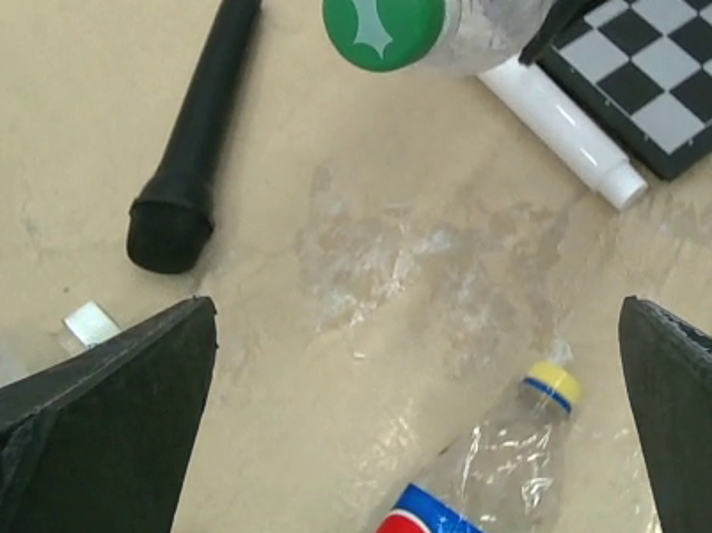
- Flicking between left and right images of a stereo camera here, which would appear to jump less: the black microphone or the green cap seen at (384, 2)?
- The black microphone.
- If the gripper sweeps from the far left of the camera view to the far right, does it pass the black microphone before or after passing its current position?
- Before.
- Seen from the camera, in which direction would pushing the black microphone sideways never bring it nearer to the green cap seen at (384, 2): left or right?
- Left.
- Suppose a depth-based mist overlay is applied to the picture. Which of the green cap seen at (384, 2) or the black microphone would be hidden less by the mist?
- The green cap.
